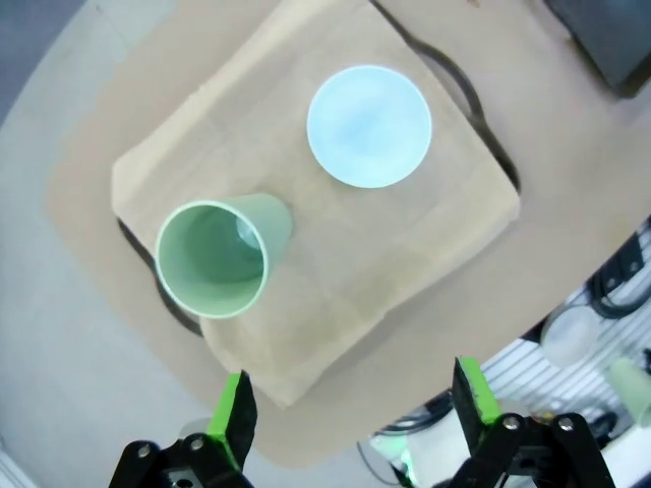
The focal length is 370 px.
Q1. How far into the scene is pixel (620,169), counting from the camera?
A1. 358 millimetres

Q2. Give the depth of pixel (109,350) relative to the camera.
A2. 1245 millimetres

Q3. Of pixel (507,137) and pixel (64,129), which lies nearer to the camera?
A3. pixel (507,137)

Q4. what is distance of pixel (589,288) to the camera
A4. 536 millimetres

